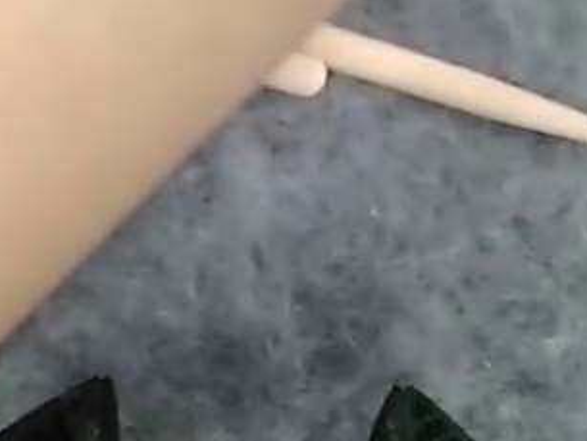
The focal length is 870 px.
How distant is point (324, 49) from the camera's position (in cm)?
13.2

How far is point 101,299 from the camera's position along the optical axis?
128 millimetres

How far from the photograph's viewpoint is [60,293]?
12.5cm

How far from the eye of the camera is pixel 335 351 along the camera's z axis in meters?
0.139

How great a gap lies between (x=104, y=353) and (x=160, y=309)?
11mm

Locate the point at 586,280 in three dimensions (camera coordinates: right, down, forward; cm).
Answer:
(4.7, 1.0, 15.1)

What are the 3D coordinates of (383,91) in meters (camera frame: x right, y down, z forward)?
(0.014, -0.020, 0.139)

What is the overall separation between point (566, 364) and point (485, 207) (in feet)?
0.099

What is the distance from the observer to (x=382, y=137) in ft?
0.457

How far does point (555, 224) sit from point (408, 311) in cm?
2.7

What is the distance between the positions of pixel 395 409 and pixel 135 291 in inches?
1.61

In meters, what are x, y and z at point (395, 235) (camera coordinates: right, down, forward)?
(0.016, 0.002, 0.141)

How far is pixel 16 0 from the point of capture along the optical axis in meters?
0.059

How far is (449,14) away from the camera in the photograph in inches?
5.53

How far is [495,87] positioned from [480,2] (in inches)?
0.53

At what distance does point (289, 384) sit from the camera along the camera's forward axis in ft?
0.451

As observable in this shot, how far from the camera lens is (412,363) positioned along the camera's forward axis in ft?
0.470
